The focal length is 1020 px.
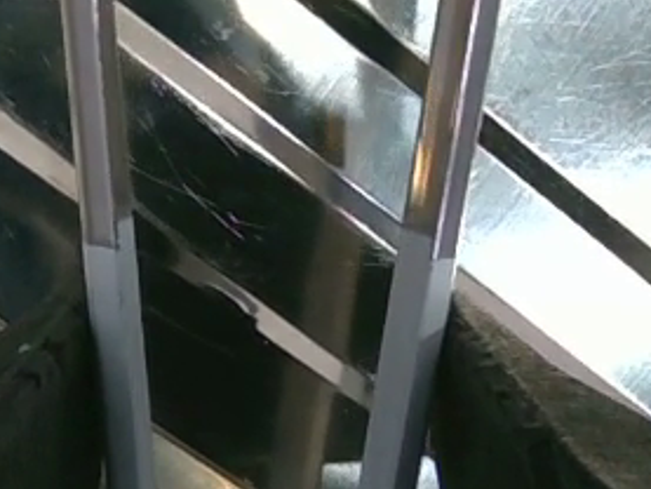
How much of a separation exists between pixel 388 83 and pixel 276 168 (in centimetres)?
2.1

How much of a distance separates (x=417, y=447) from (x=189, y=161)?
5.3cm

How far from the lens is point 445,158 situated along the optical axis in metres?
0.157

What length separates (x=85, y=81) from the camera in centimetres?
14.3

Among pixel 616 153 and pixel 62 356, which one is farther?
pixel 616 153

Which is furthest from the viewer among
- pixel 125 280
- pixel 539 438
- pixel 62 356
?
pixel 125 280

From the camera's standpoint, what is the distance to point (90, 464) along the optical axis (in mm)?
134

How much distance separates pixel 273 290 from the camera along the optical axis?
0.158m

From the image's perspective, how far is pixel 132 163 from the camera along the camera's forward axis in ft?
0.490

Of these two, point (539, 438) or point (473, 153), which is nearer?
point (539, 438)

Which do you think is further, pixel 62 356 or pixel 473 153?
pixel 473 153

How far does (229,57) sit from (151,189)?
23 mm

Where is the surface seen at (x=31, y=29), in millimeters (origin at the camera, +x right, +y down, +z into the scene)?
(-42, -31, 142)

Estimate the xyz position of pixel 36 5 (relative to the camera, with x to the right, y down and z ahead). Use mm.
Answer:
(-41, -34, 142)

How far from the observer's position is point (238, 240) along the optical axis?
155mm

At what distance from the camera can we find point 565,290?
166mm

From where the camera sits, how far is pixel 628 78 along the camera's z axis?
0.525 ft

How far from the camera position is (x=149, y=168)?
0.492ft

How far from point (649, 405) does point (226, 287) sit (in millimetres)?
74

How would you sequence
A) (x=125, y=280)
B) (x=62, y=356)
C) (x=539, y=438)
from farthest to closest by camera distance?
(x=125, y=280)
(x=62, y=356)
(x=539, y=438)

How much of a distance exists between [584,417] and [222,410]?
76 mm

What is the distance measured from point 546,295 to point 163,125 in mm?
67

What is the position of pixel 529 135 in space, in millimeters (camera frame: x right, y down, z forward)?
(32, -17, 159)
